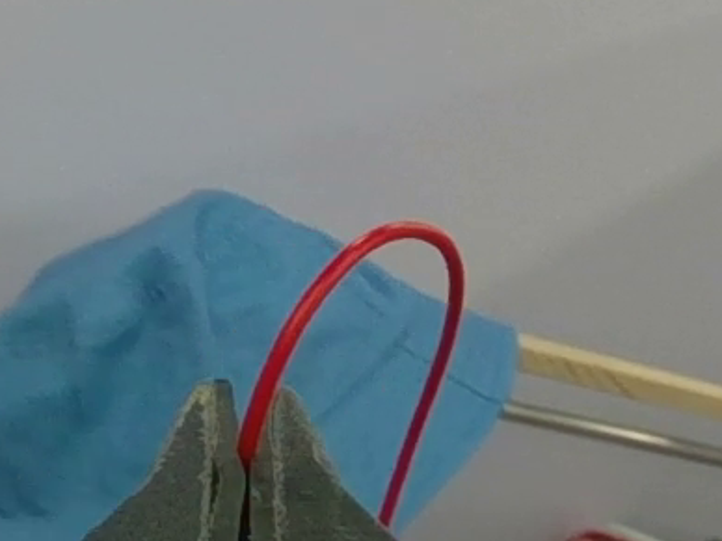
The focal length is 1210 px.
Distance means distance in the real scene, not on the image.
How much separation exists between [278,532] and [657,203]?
0.684 meters

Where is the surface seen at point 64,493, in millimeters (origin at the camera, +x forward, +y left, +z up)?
(451, 113, -85)

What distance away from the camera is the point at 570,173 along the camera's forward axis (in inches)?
28.18

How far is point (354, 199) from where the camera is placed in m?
0.667

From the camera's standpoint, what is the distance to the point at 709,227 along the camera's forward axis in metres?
0.777

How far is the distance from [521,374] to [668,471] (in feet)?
1.151

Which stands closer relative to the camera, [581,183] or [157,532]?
[157,532]

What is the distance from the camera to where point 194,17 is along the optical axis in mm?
586

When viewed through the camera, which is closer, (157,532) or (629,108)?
(157,532)

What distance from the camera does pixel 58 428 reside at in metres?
0.446

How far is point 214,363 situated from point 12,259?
0.203 m

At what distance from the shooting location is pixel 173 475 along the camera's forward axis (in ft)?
0.357

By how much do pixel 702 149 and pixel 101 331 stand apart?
0.438 m

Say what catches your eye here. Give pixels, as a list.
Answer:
- thin red cable [406,229]

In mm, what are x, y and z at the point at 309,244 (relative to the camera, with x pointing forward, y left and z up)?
(499, 22, 11)

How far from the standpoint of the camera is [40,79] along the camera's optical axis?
22.45 inches

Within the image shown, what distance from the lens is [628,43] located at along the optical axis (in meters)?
0.693
